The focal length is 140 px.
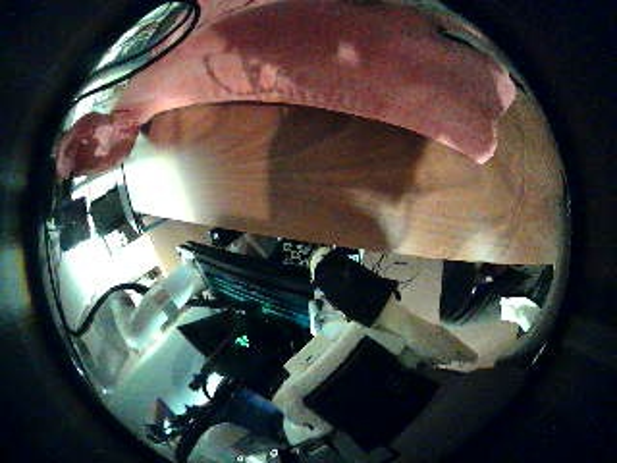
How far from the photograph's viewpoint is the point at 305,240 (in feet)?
0.402

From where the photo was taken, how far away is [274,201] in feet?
0.388

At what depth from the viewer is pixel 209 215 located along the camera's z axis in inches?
6.37

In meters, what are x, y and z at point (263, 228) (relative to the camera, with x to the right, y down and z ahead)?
(-0.038, 0.001, 0.136)

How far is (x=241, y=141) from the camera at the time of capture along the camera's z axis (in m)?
0.105

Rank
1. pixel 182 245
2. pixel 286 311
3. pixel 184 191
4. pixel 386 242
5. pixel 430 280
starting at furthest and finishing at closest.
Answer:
pixel 430 280
pixel 182 245
pixel 286 311
pixel 184 191
pixel 386 242

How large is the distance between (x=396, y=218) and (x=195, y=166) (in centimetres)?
20.6

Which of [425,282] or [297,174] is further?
[425,282]

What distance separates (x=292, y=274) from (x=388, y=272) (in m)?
0.920

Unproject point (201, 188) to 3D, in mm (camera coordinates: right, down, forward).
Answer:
(-121, -47, 148)

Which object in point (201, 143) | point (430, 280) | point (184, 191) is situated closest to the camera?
point (201, 143)

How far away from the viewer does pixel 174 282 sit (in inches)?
11.88

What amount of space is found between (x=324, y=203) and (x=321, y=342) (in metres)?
0.206

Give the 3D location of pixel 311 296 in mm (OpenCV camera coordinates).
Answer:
(14, 117, 234)

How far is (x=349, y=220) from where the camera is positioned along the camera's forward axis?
0.101 m

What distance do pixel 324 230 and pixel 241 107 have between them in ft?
0.406

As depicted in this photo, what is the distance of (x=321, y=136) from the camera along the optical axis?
0.277ft

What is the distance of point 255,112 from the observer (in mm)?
91

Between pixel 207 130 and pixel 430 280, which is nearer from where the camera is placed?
pixel 207 130

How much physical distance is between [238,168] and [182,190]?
12.6 centimetres

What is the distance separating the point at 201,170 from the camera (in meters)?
0.137

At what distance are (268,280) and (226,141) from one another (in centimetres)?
23.3
